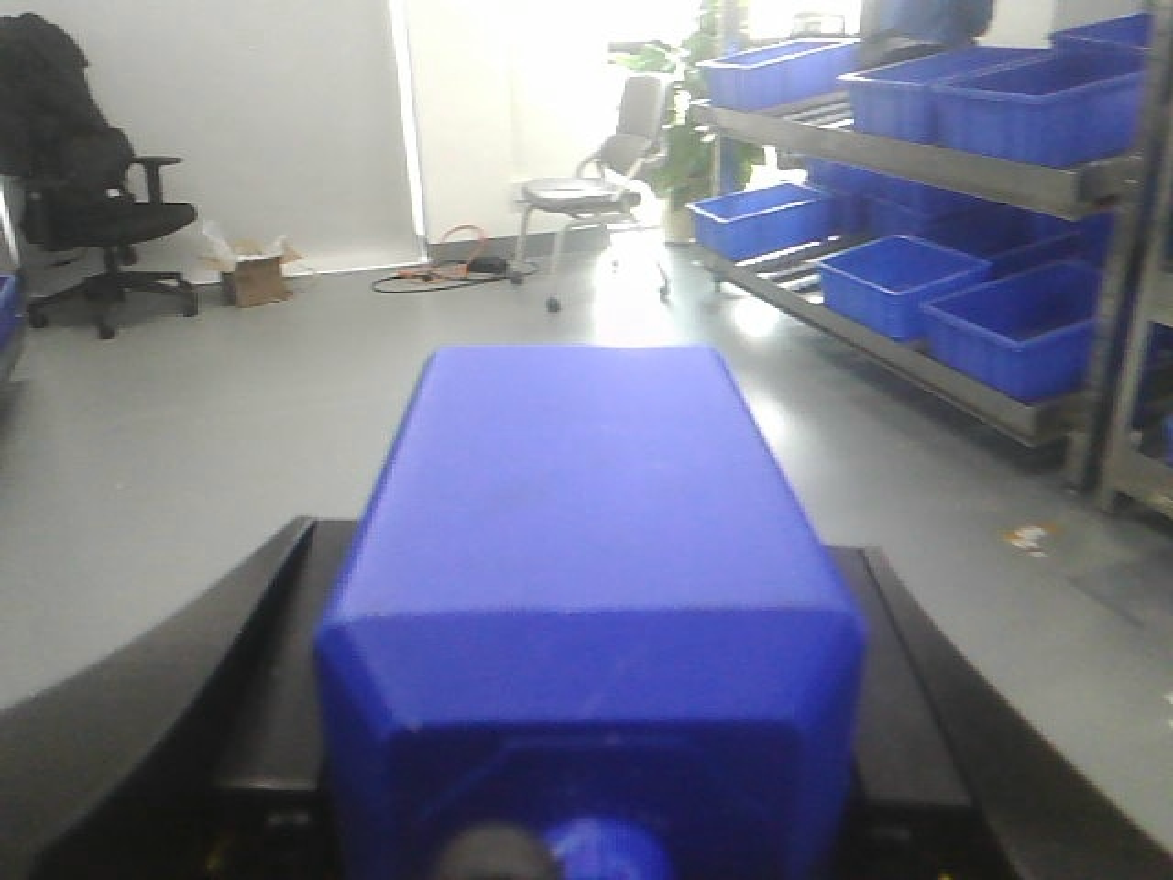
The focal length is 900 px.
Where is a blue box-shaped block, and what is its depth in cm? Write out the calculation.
Position in the image: (592, 615)
Edge pixels: (327, 613), (858, 613)
Size in the image = 858 − 327 = 531 px
Actual size ≈ 4.4 cm
Depth = focal length × actual size ÷ size in the image = 900 × 4.4 ÷ 531 = 7.5 cm
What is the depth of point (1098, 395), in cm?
197.7
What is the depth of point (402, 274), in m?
3.952
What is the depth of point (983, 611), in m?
1.764
